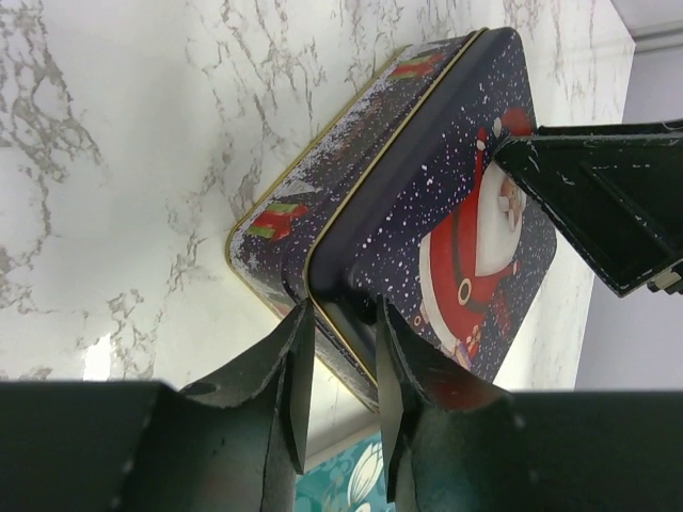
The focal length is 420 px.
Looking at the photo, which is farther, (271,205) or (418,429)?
(271,205)

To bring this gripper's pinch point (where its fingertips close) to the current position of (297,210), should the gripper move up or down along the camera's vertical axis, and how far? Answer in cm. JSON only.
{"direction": "up", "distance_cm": 3.7}

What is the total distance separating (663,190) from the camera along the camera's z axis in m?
0.157

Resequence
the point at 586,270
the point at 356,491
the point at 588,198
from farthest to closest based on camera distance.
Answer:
the point at 586,270
the point at 356,491
the point at 588,198

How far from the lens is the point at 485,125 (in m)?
0.189

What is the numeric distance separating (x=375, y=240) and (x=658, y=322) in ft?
2.098

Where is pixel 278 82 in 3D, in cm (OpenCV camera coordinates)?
(-3.1, -7.8, 18.7)

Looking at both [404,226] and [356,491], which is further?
[356,491]

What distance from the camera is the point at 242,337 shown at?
0.641 feet

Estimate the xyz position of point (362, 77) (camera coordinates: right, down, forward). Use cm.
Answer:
(0.8, -9.6, 22.2)

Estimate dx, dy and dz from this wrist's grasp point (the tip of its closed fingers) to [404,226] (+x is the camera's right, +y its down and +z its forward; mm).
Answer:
(23, -30, 6)

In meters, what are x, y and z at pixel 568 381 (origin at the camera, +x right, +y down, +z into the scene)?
(0.319, 0.180, 0.601)

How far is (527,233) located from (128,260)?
0.683 ft

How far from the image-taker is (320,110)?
20.6cm

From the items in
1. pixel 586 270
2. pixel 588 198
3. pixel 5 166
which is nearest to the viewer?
pixel 5 166

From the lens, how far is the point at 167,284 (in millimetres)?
166

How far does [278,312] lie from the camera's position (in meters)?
0.192

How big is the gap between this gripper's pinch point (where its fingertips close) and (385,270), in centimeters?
2.1

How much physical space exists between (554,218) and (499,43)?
8.6cm

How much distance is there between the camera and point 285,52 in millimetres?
187

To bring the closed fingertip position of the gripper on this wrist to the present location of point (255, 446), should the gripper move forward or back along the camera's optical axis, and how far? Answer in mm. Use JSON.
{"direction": "back", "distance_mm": 94}

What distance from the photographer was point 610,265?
16.9 cm

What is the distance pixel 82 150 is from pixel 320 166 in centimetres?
8.8

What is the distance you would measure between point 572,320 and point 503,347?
1.278 ft

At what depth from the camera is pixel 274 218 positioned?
0.556 feet

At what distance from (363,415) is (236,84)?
0.206 meters

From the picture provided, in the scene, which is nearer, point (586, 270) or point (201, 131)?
point (201, 131)
